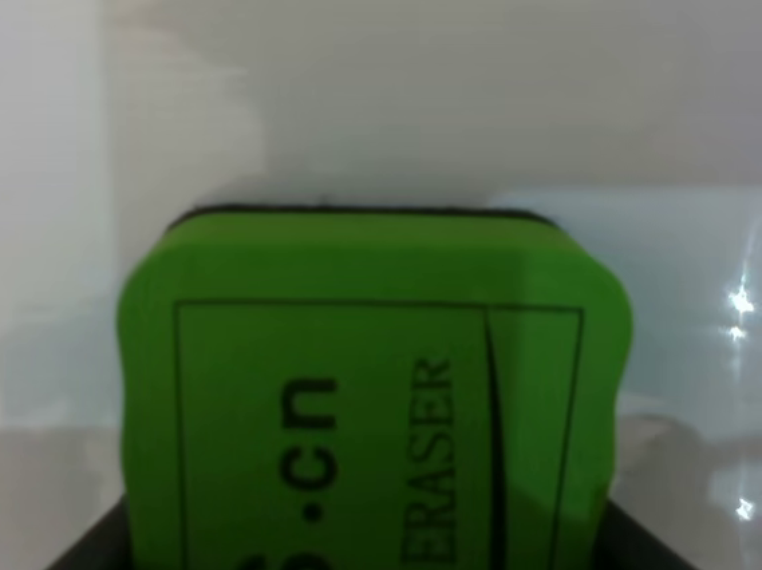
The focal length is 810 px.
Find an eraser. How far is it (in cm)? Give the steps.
Pixel: (375, 442)
Edges: (123, 422), (614, 422)
Size in pixels = 614 - 123 = 491 px
Actual size ≈ 5.6 cm
Distance = focal length · actual size / size in pixels = 810 · 5.6 / 491 = 9.2 cm
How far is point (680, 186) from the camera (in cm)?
11.5
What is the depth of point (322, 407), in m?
0.093
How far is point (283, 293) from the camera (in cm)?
9.0
